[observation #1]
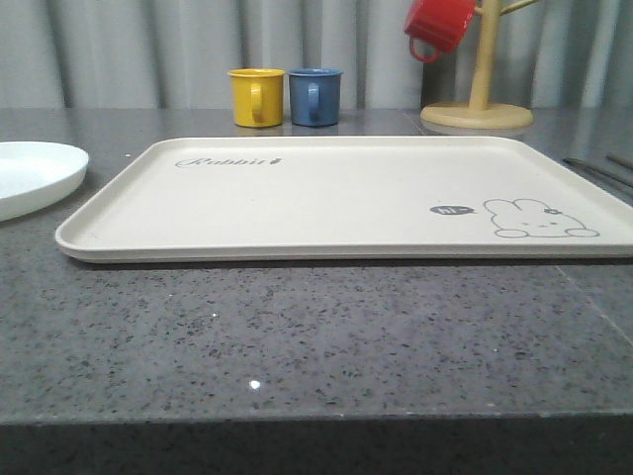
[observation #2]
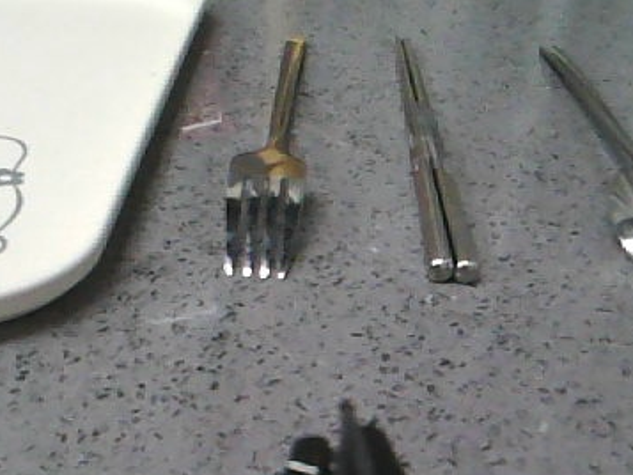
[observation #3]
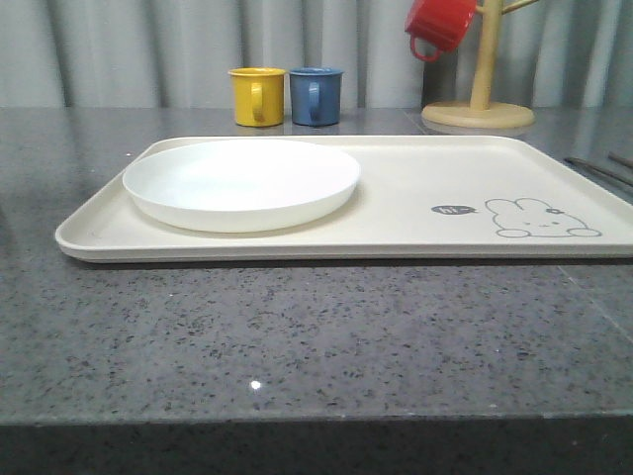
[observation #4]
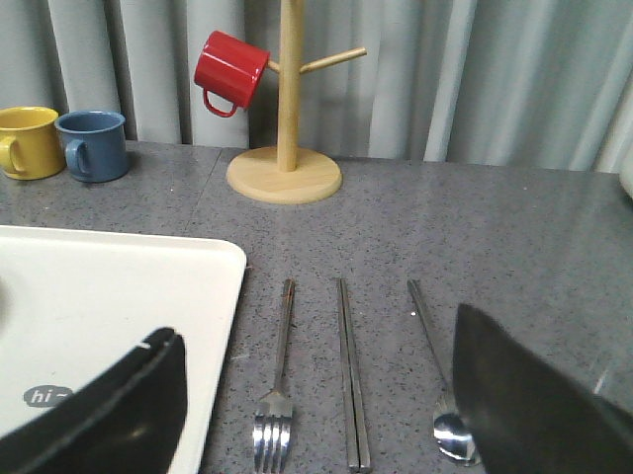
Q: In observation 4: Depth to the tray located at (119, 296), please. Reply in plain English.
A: The range from the camera to the tray located at (119, 296) is 41.8 centimeters.
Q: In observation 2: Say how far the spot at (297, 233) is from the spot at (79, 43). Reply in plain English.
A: Measured point to point, the spot at (297, 233) and the spot at (79, 43) are 17.1 centimeters apart.
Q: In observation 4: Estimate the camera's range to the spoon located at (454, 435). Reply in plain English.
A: In camera coordinates, the spoon located at (454, 435) has a depth of 32.5 centimeters.
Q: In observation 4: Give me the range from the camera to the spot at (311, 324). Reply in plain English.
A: The depth at the spot at (311, 324) is 40.7 centimeters.
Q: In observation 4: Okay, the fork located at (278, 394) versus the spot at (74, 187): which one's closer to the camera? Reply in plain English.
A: The fork located at (278, 394) and the spot at (74, 187) differ in depth, and the closer of them is the fork located at (278, 394).
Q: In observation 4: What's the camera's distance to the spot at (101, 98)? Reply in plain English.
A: The distance from the camera to the spot at (101, 98) is 67.9 centimeters.
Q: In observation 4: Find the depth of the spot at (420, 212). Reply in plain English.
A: Looking through the camera, the spot at (420, 212) is about 58.0 centimeters away.
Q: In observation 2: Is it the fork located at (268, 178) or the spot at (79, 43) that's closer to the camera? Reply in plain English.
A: Comparing how far the fork located at (268, 178) and the spot at (79, 43) are from the camera, the nearer is the fork located at (268, 178).
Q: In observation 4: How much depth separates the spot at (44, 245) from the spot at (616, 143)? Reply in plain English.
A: From the camera, the spot at (616, 143) is more distant than the spot at (44, 245) by 23.1 centimeters.
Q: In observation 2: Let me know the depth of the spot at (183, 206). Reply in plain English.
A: Measured from the camera, the spot at (183, 206) is 27.0 centimeters away.
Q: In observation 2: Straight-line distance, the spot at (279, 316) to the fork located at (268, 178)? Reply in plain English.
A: The distance from the spot at (279, 316) to the fork located at (268, 178) is 4.9 centimeters.
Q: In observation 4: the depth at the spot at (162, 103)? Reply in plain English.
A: The spot at (162, 103) lies at roughly 68.0 centimeters from the camera.
